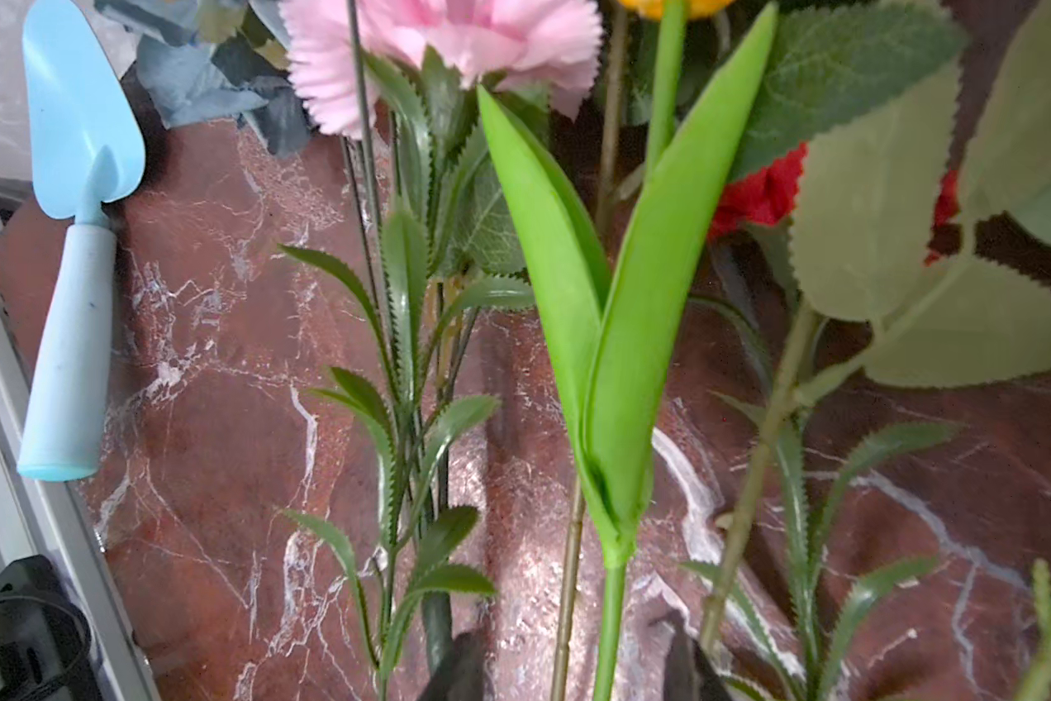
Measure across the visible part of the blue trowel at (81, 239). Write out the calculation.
Real size ≈ 18.7 cm
Opposite edges: (79, 478), (84, 18)
Apparent size = √((84 − 79)² + (478 − 18)²) = 460 px
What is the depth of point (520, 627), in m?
0.19
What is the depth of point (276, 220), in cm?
23.1
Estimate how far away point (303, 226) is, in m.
0.23
